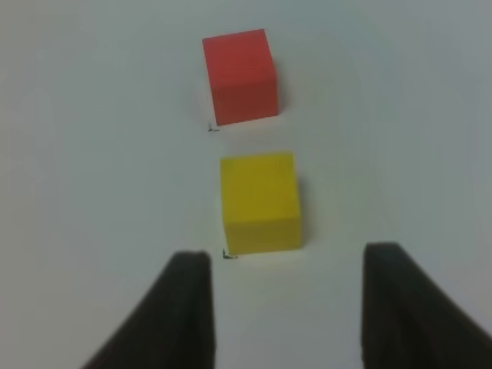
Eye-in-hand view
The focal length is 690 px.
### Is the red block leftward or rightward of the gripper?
left

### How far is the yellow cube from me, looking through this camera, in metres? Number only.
0.355

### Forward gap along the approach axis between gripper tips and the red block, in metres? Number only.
0.291

